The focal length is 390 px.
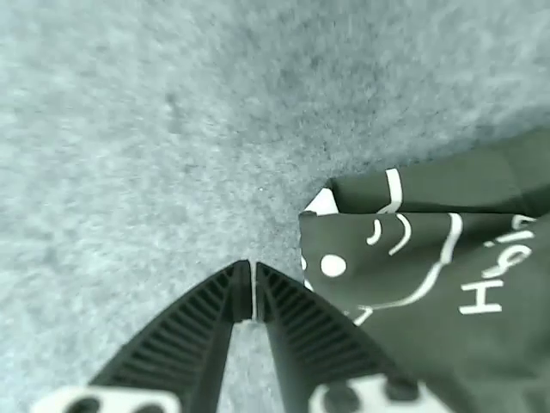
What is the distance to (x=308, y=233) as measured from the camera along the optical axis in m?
0.175

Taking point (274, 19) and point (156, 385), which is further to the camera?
point (274, 19)

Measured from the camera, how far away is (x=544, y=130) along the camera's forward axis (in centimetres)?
18.2

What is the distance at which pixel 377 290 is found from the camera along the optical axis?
0.596ft

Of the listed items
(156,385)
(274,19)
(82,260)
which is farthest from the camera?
(82,260)

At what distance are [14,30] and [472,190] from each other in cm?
22.9

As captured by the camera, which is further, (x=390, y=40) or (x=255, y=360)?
(x=255, y=360)

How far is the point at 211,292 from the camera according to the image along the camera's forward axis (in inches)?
4.55

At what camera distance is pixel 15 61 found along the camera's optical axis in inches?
7.27

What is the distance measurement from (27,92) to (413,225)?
0.639 feet

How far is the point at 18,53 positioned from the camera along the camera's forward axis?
18.4 cm

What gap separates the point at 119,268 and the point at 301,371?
0.490 feet

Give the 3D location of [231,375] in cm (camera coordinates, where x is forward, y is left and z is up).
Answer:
(21.9, 2.4, -9.4)

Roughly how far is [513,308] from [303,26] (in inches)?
6.53

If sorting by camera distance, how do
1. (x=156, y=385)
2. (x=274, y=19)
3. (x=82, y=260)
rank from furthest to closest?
(x=82, y=260) > (x=274, y=19) > (x=156, y=385)

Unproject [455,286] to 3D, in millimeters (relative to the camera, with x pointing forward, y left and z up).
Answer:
(186, -87, -37)

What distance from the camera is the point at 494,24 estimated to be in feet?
0.582

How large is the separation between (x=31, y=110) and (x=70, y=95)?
0.022m

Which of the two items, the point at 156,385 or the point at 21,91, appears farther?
the point at 21,91

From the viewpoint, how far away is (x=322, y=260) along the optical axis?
176 millimetres

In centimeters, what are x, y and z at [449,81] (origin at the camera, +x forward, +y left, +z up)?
(18.3, -8.2, 5.9)

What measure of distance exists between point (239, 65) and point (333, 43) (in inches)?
1.76

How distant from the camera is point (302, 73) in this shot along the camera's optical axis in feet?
0.602
